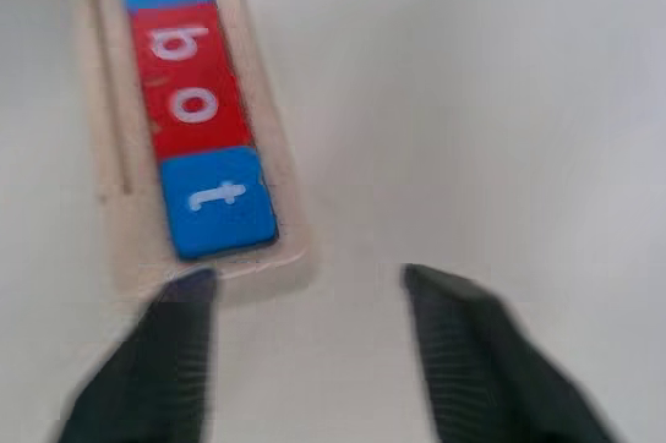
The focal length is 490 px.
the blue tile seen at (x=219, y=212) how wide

0.028m

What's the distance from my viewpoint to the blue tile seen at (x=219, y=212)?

0.135m

